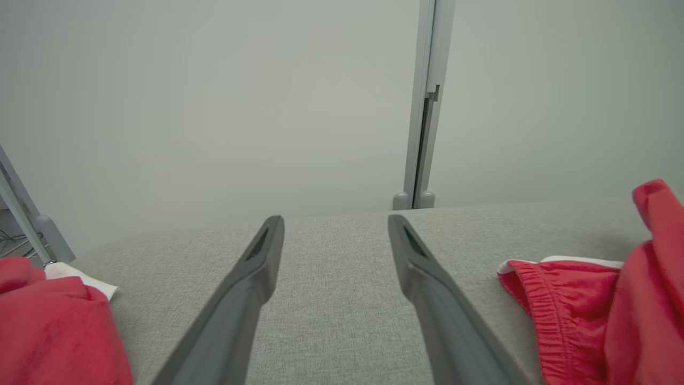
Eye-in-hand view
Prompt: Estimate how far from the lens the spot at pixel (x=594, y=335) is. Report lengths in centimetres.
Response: 15.1 centimetres

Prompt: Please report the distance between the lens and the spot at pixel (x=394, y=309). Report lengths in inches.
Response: 8.6 inches

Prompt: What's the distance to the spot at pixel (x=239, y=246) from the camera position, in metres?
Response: 0.318 metres

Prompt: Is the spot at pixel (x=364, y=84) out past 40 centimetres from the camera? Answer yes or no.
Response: yes

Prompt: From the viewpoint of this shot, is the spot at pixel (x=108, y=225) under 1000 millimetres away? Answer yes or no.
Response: yes

